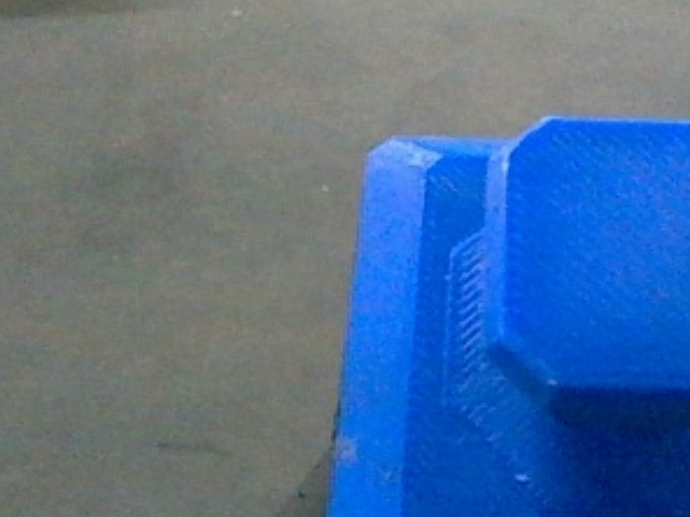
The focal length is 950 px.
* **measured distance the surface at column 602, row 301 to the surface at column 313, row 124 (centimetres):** 67.0
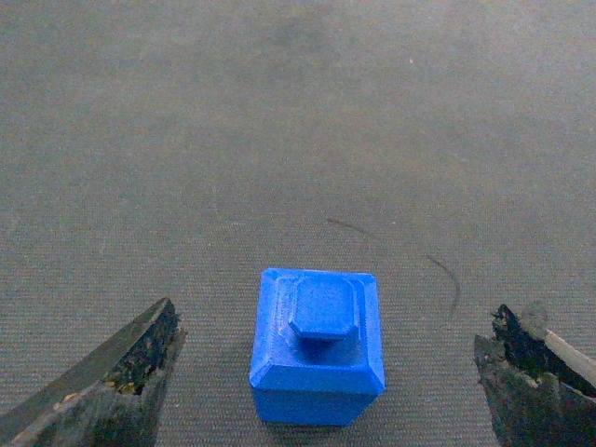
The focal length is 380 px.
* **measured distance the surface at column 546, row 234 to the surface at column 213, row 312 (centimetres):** 23.4
